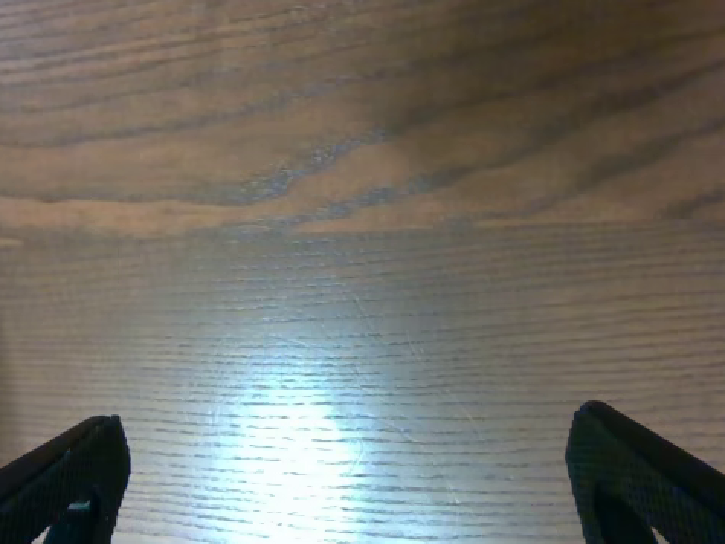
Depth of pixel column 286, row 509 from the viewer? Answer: 22 centimeters
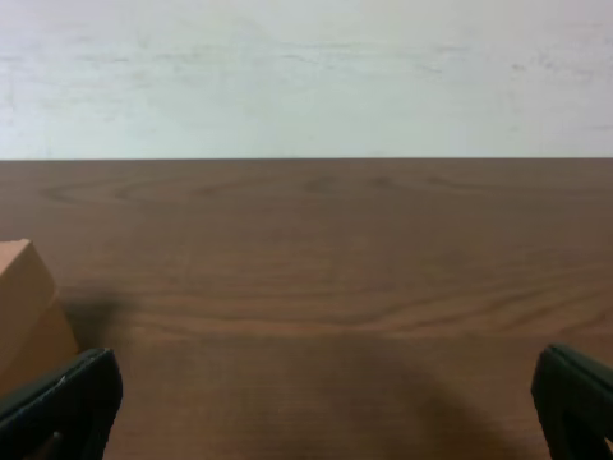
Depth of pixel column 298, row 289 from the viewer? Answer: 37 centimeters
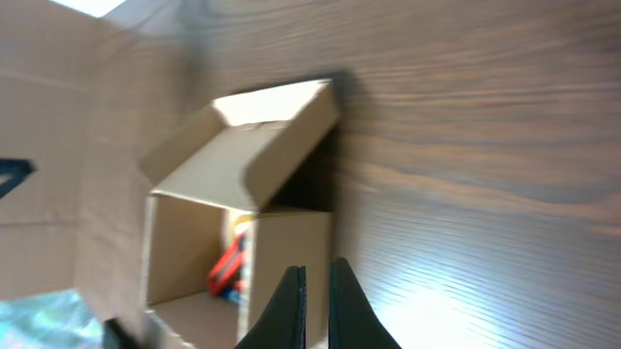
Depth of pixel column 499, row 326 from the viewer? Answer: 21 centimeters
